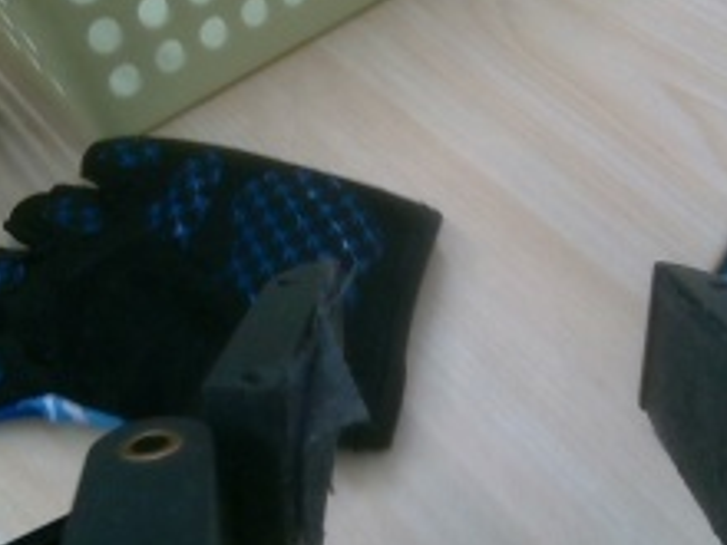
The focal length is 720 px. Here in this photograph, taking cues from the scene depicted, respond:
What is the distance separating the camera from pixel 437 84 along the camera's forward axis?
23.2 centimetres

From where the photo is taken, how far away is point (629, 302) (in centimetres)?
18.0

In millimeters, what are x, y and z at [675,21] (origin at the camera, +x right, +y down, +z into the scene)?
(109, -88, 241)

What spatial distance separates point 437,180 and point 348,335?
0.206 ft

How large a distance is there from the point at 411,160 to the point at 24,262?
0.354 ft

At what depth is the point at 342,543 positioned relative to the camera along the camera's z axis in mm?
153

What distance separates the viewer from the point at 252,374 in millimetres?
72

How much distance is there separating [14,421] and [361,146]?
4.62 inches

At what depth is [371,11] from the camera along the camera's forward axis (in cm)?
25.6

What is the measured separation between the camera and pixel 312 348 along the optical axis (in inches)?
3.14

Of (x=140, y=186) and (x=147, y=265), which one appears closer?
(x=147, y=265)

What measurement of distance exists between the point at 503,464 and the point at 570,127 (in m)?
0.11

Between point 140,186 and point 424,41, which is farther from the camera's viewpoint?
point 424,41

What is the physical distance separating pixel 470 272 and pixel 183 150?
88 millimetres

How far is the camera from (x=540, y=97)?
0.737 ft

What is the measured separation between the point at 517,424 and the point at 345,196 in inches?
2.87

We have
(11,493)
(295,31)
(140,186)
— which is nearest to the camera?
(11,493)

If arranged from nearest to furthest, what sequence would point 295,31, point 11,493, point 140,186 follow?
1. point 11,493
2. point 140,186
3. point 295,31

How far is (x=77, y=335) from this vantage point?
0.573ft

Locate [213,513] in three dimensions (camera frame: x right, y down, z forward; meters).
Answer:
(-0.012, 0.020, 0.060)

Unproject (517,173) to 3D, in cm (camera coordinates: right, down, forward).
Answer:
(4.5, -2.9, 20.7)

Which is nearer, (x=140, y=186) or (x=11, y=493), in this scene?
(x=11, y=493)

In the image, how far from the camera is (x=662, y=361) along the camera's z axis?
3.63 inches
